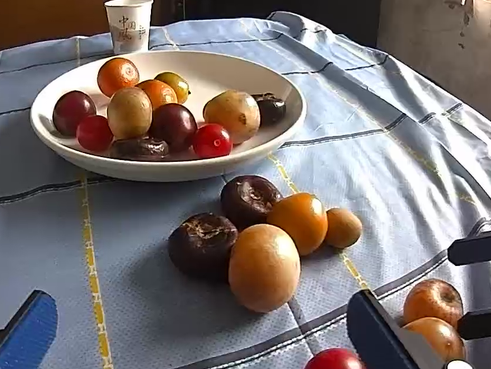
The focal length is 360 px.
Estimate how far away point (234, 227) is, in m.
0.21
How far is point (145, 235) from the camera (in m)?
0.23
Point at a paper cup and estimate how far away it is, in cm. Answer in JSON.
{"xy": [129, 15], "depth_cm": 46.8}
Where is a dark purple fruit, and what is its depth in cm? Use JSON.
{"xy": [201, 243], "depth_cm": 20.3}
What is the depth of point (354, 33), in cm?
145.2
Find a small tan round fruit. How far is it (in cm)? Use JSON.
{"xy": [263, 262], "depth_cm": 17.4}
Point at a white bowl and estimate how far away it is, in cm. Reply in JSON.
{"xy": [211, 73], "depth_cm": 41.6}
